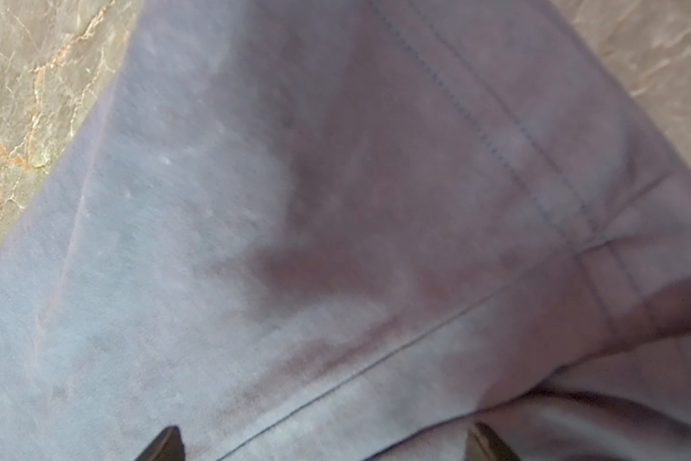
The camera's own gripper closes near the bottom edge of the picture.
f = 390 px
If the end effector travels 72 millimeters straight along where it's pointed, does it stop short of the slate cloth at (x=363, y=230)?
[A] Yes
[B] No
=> B
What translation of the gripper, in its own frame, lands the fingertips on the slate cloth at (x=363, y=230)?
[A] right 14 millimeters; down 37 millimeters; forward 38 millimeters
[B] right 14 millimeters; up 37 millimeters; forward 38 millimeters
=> B
